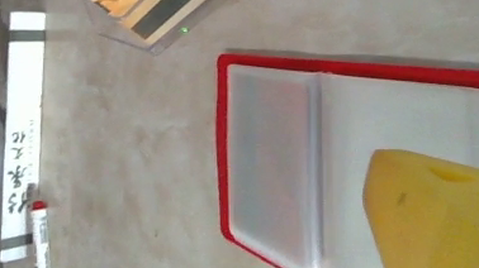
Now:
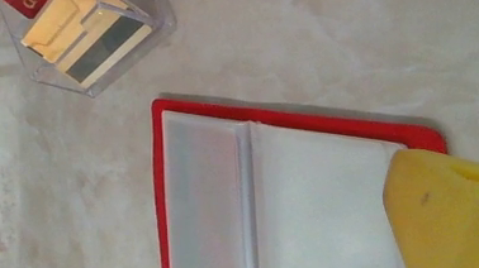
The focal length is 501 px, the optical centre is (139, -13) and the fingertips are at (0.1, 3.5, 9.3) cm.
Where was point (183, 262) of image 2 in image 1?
[243, 213]
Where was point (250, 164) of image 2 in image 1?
[319, 115]
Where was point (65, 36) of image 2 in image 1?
out of view
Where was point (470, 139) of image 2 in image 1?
out of view
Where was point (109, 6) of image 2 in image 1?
out of view
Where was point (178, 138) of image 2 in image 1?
[243, 90]
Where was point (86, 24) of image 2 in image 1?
out of view
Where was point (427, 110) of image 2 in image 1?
out of view
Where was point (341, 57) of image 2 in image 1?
[421, 7]
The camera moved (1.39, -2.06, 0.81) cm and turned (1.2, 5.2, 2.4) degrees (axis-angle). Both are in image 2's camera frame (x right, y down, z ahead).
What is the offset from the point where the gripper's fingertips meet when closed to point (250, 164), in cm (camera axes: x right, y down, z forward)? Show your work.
Same point in image 1: (319, 115)
Lens distortion: small
Without the rotation = (319, 115) rotated by (-1.2, -5.2, -2.4) degrees = (275, 116)
Shift in y = 116 - 164 = -48 px
Pixels from centre = 116 - (-13) = 129 px
Depth = (focal length × move down - pixels from centre × move ahead) / shift = (501 × (-2.06) - 129 × 0.81) / (-48) = (-1032.06 - 104.49) / (-48) = -1136.55 / (-48) = 23.7 cm
Right of the camera = (x - centre x) × depth / focal length = (250 - 139) × 23.7 / 501 = 5.3 cm
Down from the camera = (y - centre y) × depth / focal length = (164 - (-13)) × 23.7 / 501 = 8.4 cm
From the fingertips = (right, down, depth) - fingertips = (5.3, 8.4, 23.7) - (0.1, 3.5, 9.3) = (5.2, 4.9, 14.4) cm
Is that point where the fingertips would close? no
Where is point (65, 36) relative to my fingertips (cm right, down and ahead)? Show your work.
Same point in image 1: out of view, so can't triangulate
Estimated depth ≈ 31.5 cm
Right of the camera = (x - centre x) × depth / focal length = (65 - 139) × 31.5 / 501 = -4.7 cm
Down from the camera = (y - centre y) × depth / focal length = (36 - (-13)) × 31.5 / 501 = 3.1 cm
From the fingertips = (right, down, depth) - fingertips = (-4.7, 3.1, 31.5) - (0.1, 3.5, 9.3) = (-4.8, -0.4, 22.2) cm
Is that point where the fingertips would close? no
